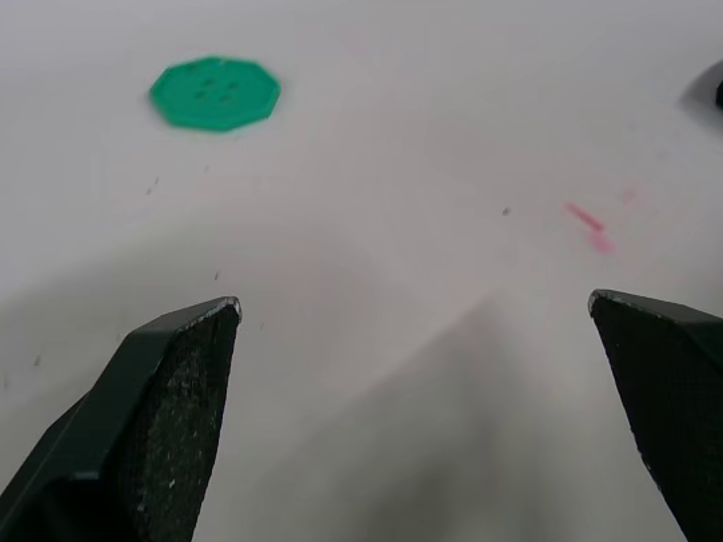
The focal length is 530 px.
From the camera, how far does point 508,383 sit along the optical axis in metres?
0.124

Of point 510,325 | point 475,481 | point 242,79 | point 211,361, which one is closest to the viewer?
point 211,361

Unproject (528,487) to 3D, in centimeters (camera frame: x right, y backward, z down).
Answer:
(3.4, -10.8, 4.5)

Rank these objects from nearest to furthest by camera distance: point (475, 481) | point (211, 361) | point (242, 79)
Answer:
point (211, 361) → point (475, 481) → point (242, 79)

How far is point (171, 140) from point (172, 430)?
133mm

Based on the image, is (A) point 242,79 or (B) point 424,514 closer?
(B) point 424,514

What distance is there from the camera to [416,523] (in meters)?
0.104

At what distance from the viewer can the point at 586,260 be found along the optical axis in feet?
0.506

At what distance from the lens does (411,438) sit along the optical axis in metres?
0.115

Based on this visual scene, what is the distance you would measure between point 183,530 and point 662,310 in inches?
3.10

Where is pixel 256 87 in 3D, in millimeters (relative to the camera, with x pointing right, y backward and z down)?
(-40, -201, -70)

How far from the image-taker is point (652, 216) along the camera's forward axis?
17.0 cm

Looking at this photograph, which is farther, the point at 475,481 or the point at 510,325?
the point at 510,325

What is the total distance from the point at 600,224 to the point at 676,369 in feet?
0.329

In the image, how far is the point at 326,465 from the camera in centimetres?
10.9

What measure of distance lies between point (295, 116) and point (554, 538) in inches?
6.10

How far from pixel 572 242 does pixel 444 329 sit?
0.055 meters

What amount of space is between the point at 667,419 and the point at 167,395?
0.237 feet

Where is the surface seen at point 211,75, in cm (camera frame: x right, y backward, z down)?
(-5.8, -20.4, -7.6)

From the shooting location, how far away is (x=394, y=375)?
12.5 centimetres

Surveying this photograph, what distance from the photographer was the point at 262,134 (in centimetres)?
18.5

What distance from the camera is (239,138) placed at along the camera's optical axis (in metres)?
0.183

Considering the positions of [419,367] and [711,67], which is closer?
[419,367]
